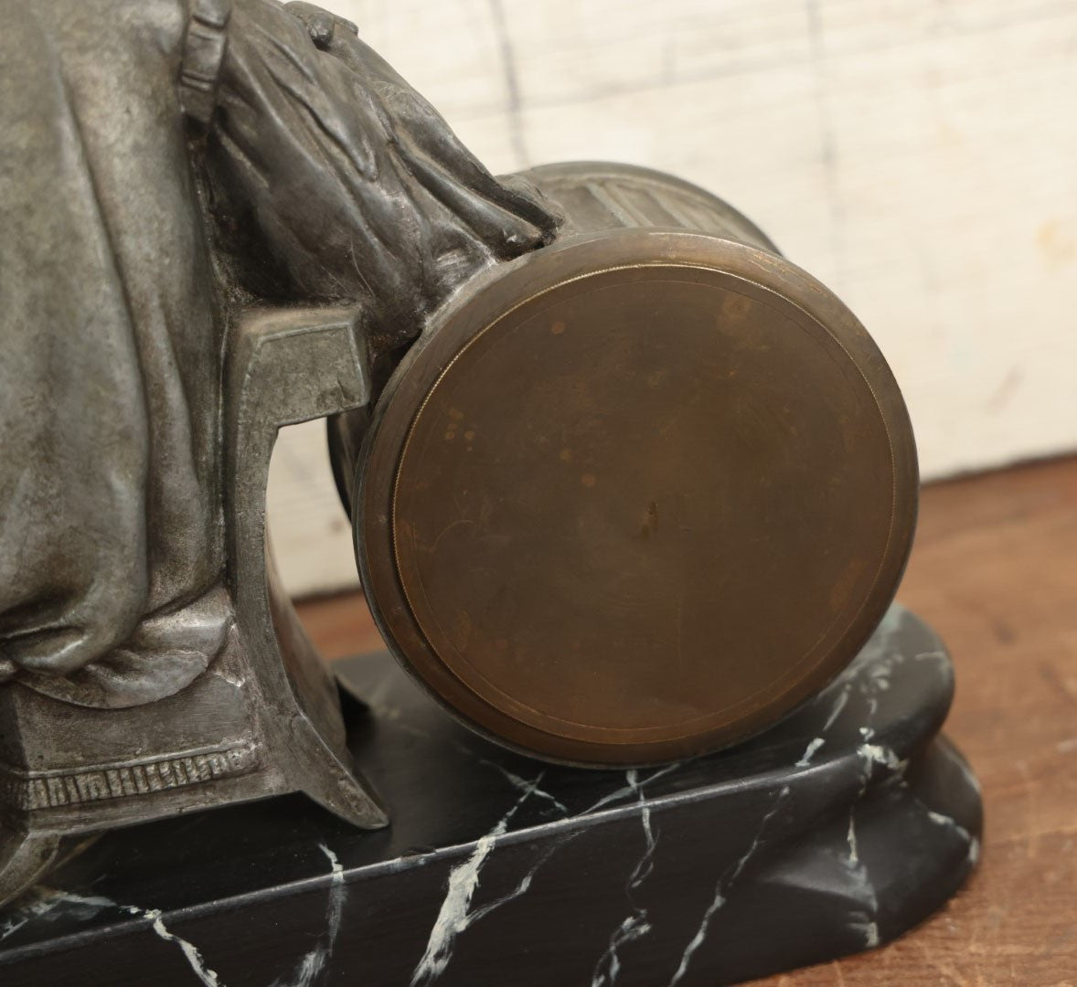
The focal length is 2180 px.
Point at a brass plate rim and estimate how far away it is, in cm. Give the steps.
Position in the image: (431, 371)
Edges: (398, 655), (841, 302)
Apparent size = √((841 - 398)² + (655 - 302)²) = 566 px
True size ≈ 9.9 cm
Depth = focal length × true size / apparent size = 2180 × 9.9 / 566 = 38.1 cm
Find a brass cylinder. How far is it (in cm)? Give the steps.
Position in the image: (634, 482)
Edges: (500, 740), (762, 237)
Apparent size = √((762 - 500)² + (740 - 237)²) = 567 px
True size ≈ 10.0 cm
Depth = focal length × true size / apparent size = 2180 × 10.0 / 567 = 38.4 cm
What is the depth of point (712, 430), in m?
0.380
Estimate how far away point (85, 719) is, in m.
0.383
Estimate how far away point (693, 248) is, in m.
0.373
